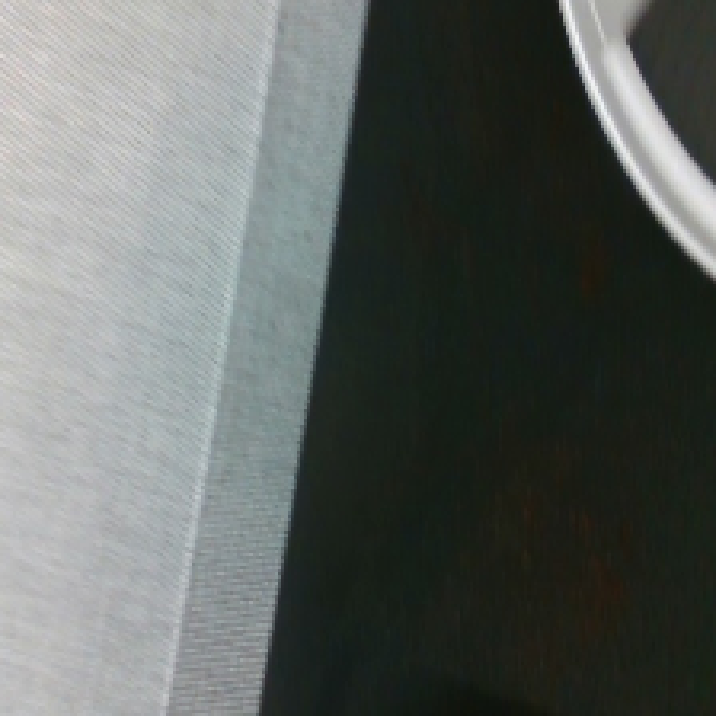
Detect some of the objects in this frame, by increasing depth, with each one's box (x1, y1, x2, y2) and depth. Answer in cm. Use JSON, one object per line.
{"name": "white round plastic object", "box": [559, 0, 716, 278], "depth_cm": 36.1}
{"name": "white fabric cloth", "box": [0, 0, 364, 716], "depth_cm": 37.6}

